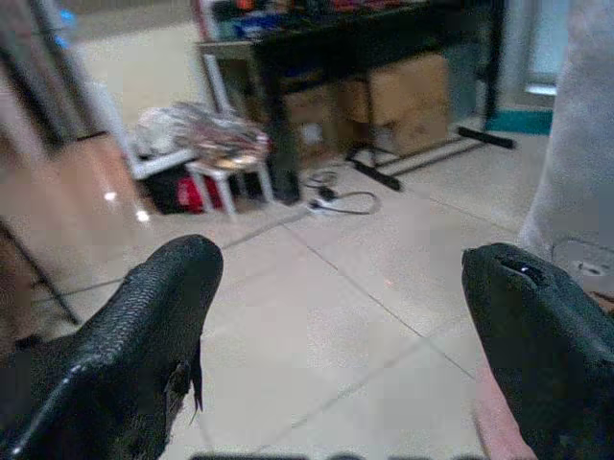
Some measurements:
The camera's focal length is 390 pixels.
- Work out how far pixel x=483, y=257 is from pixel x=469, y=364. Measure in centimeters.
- 95 centimeters
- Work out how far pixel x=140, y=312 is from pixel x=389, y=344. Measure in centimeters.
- 101 centimeters
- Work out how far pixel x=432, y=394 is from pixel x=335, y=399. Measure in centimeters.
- 22 centimeters
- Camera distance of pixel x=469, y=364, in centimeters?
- 93 centimeters
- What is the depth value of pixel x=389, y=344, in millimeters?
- 1012 millimeters
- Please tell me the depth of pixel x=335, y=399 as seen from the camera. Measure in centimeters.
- 91 centimeters
